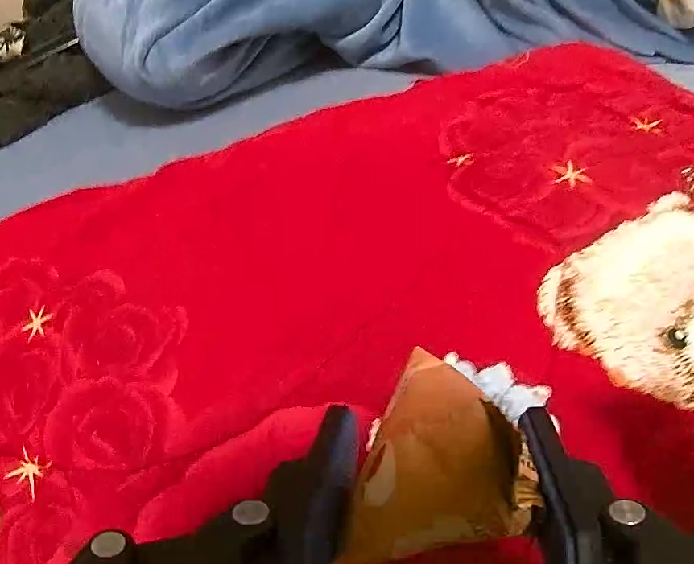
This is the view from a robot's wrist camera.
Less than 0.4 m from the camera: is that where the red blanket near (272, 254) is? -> Yes
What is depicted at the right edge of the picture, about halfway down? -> It is the cream-coloured, furry head of an animal resembling a teddy bear.
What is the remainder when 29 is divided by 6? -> The remainder is five.
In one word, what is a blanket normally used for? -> Warmth
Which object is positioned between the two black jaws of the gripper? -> A crinkled orange-brown item resembling a wrapper is between the two black jaws.
